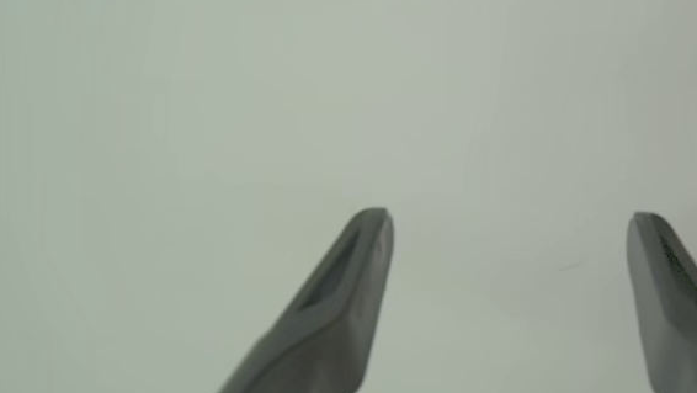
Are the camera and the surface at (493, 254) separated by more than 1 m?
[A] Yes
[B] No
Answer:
[B] No
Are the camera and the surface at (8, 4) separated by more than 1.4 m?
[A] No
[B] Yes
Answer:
[A] No
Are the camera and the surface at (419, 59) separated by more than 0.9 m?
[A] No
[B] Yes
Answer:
[A] No
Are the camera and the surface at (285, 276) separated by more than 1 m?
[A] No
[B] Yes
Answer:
[A] No
